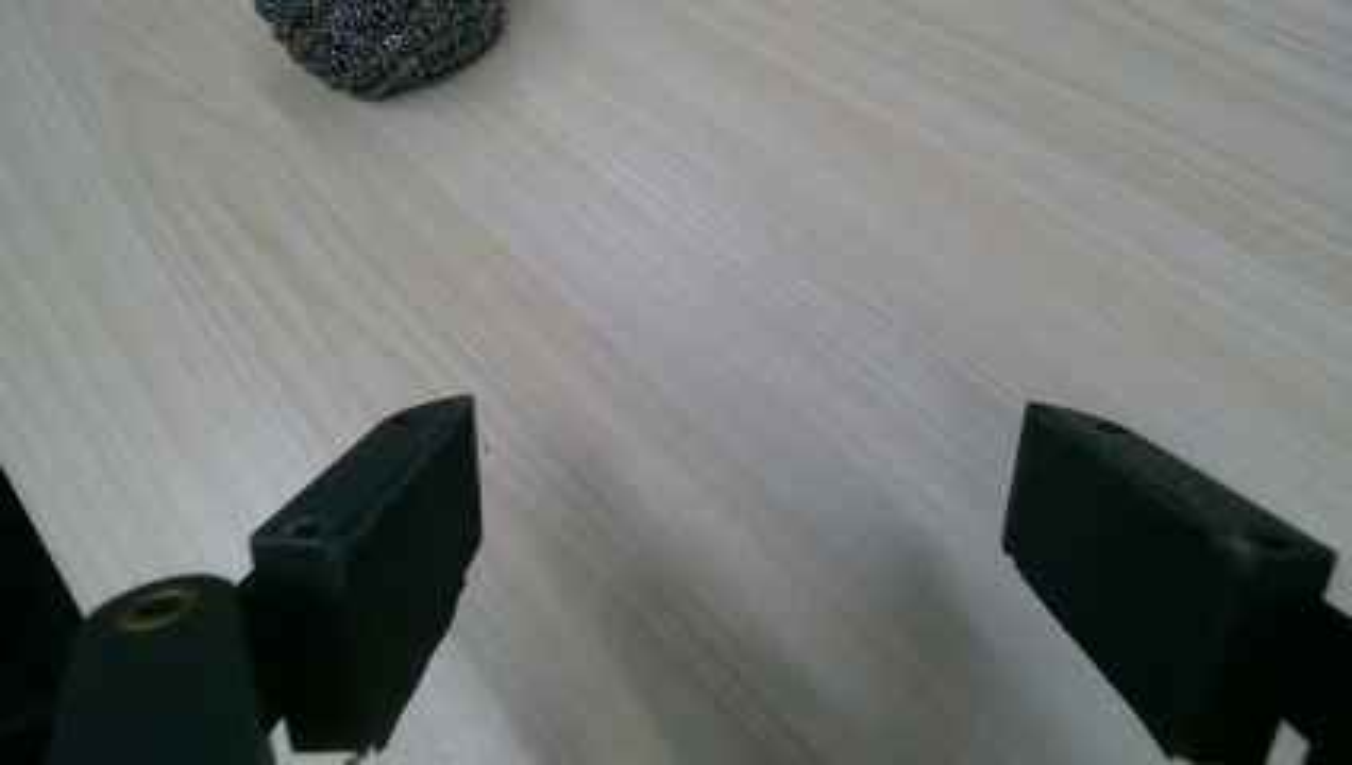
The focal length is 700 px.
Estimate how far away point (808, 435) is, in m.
0.131
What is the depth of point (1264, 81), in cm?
15.2
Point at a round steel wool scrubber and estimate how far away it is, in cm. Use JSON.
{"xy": [377, 46], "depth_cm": 16.2}
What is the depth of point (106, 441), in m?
0.145
